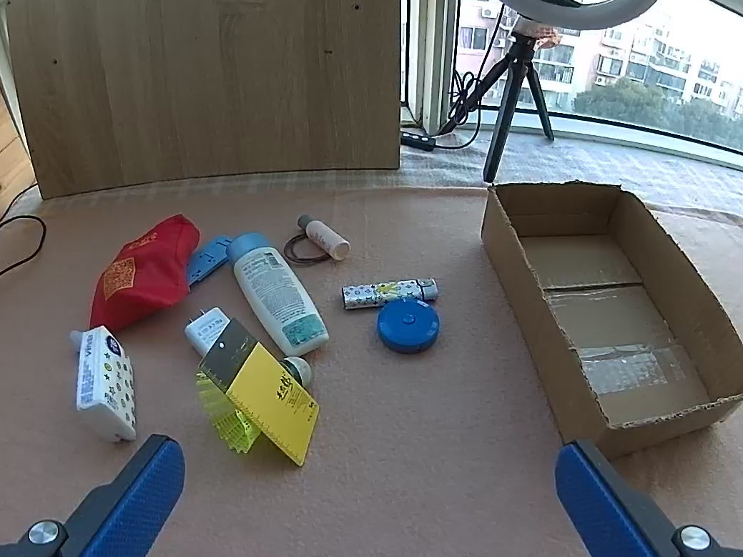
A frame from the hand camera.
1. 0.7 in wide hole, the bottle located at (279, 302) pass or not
No
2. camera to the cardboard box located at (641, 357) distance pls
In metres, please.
0.324 m
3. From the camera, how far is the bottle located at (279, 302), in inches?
13.7 in
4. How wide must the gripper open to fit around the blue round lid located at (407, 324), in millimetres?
49 mm
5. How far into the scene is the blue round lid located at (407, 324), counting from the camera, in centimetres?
34.5 cm
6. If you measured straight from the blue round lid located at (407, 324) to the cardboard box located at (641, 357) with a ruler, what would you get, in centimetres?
20.7 cm
